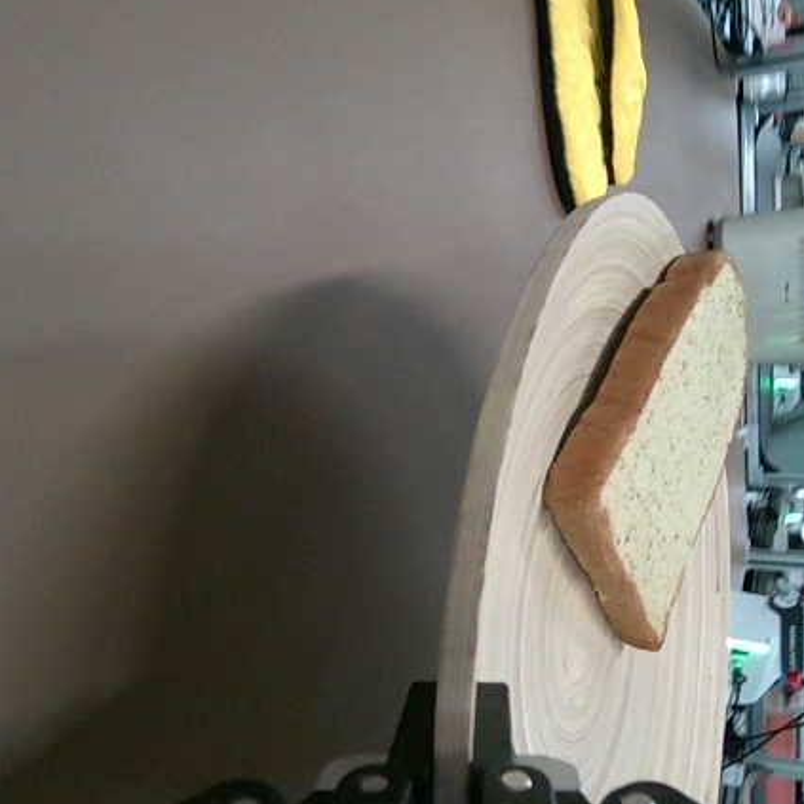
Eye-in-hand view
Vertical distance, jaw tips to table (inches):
3.4
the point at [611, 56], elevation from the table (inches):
1.2
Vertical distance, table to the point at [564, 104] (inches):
0.6
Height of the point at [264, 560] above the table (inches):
0.0
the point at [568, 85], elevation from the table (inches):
0.7
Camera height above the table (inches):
6.3
